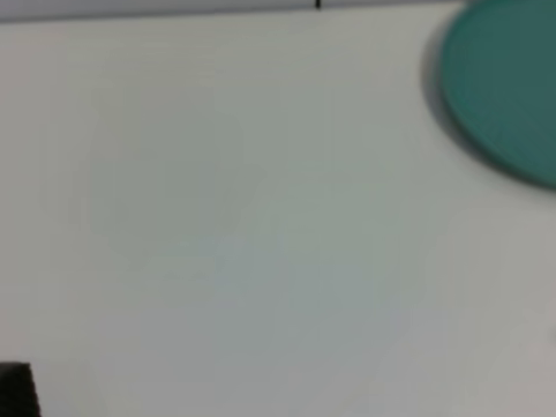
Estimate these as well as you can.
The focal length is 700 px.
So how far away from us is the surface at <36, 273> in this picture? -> 43.1 cm.
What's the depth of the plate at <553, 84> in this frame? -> 53.1 cm.
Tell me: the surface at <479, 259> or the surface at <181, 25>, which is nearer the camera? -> The surface at <479, 259>.
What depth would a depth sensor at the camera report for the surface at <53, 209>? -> 45.8 cm.
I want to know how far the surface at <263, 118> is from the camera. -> 50.9 cm.
